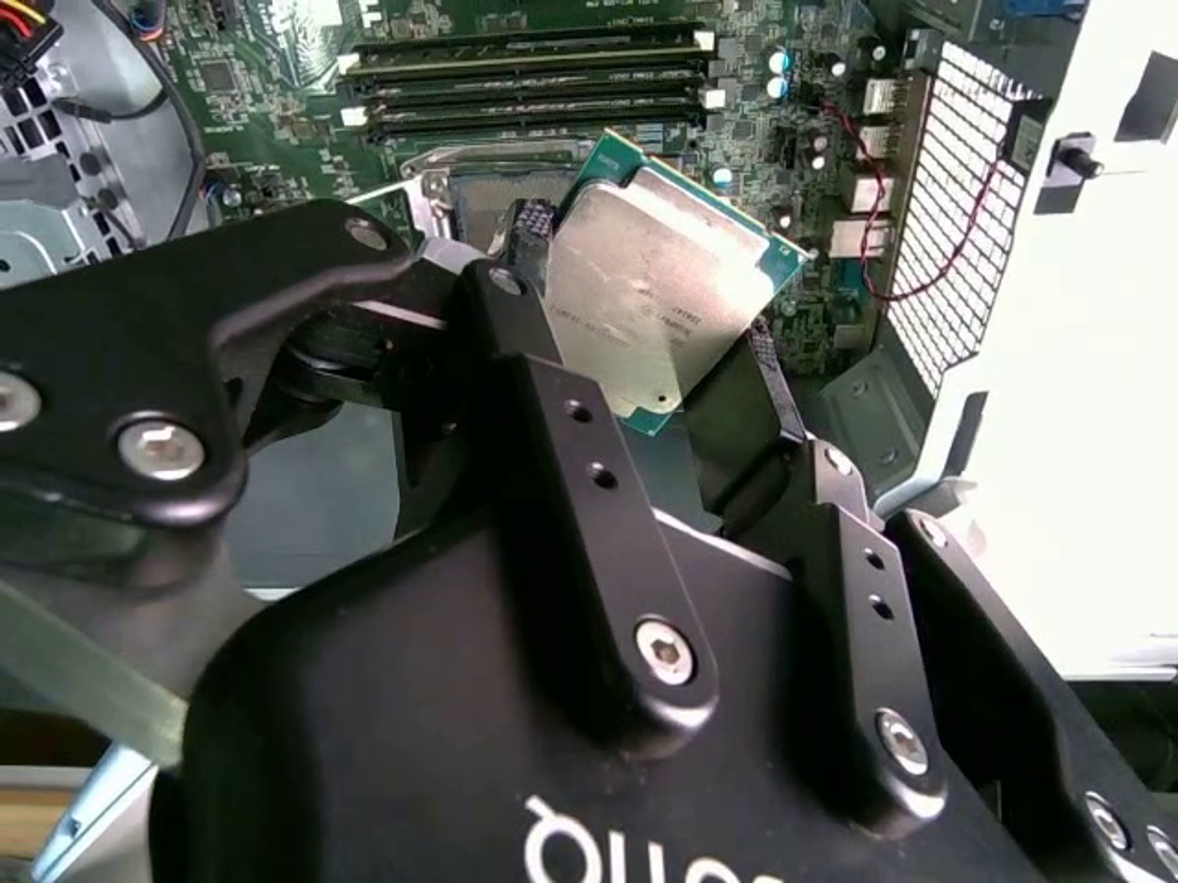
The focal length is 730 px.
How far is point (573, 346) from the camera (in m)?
0.157
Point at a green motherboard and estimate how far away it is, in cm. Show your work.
Pixel: (260, 65)
Opposite edges: (199, 124), (836, 124)
Apparent size = 836 - 199 = 637 px
Actual size ≈ 27.6 cm
Depth = focal length × actual size / apparent size = 730 × 27.6 / 637 = 31.6 cm
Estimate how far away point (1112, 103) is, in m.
0.161
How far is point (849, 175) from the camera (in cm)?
30.3
